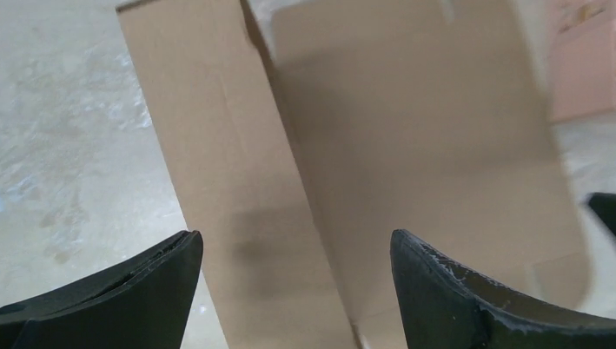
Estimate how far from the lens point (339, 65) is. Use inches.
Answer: 14 inches
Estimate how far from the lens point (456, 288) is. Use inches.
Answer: 3 inches
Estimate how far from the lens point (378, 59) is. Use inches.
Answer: 14 inches
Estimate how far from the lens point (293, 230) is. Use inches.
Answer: 7 inches
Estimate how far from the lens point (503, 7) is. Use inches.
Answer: 14 inches
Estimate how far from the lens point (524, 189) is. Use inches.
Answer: 14 inches
